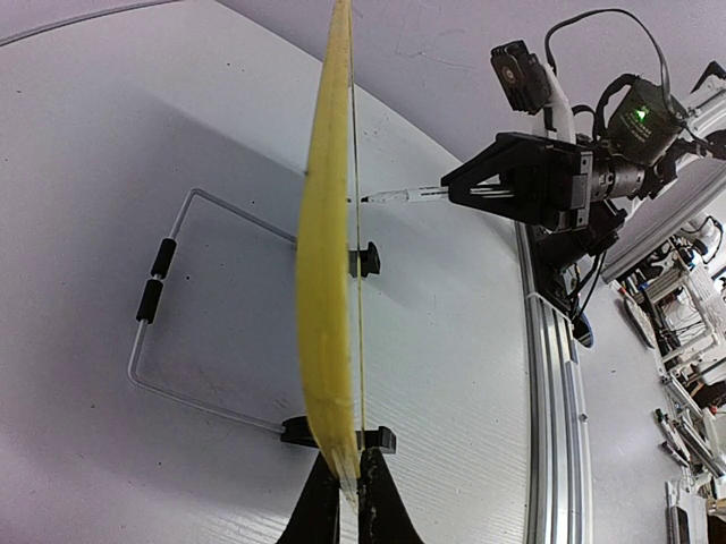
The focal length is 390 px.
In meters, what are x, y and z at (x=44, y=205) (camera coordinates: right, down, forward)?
(-0.216, -0.041, 0.209)

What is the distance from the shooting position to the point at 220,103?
0.382m

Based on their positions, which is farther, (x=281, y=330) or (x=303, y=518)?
(x=281, y=330)

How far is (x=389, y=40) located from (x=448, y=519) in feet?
2.215

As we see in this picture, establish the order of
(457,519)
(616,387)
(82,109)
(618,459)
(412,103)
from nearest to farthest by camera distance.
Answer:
(457,519) < (82,109) < (618,459) < (616,387) < (412,103)

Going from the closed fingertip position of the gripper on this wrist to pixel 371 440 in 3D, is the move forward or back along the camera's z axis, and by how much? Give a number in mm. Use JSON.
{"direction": "forward", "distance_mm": 120}

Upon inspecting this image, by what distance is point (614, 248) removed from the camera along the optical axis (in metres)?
0.709

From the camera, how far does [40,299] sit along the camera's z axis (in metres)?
0.178

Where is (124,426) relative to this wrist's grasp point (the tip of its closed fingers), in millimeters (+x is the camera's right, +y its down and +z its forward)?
(-124, 35, 76)

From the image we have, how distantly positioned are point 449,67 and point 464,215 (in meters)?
0.279

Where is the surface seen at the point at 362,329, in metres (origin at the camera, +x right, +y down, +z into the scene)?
(0.007, 0.051, 0.303)

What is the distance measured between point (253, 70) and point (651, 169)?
0.486 metres

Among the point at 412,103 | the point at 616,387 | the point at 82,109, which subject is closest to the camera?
the point at 82,109

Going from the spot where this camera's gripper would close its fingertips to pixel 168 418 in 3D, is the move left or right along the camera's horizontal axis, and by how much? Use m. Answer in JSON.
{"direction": "left", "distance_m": 0.104}

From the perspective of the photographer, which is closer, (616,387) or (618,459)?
(618,459)

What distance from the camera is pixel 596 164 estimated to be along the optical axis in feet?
0.885

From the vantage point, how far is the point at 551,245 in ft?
1.791

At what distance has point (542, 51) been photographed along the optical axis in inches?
20.77

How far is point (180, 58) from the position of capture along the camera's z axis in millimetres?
397

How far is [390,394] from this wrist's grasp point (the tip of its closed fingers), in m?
0.193

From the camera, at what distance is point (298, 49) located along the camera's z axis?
0.595 m

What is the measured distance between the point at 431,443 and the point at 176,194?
0.278 metres

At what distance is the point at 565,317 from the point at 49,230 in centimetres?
59.8

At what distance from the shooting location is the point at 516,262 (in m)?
0.539

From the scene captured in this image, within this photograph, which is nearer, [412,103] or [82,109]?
[82,109]

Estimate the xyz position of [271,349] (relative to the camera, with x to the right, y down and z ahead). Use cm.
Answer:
(-5.5, 5.7, 25.1)

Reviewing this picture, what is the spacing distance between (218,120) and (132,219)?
165 mm
